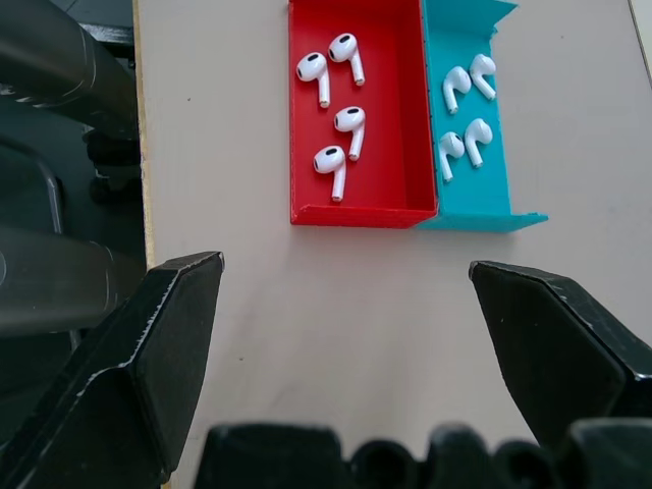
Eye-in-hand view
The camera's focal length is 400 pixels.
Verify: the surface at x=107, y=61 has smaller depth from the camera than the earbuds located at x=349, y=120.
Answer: nope
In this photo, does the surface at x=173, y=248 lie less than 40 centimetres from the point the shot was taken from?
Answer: yep
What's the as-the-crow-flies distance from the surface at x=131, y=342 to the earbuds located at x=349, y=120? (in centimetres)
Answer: Taking depth into account, the surface at x=131, y=342 and the earbuds located at x=349, y=120 are 19.7 centimetres apart.
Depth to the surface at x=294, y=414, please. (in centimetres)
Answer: Relative to the camera, the surface at x=294, y=414 sits at a depth of 20.5 centimetres.
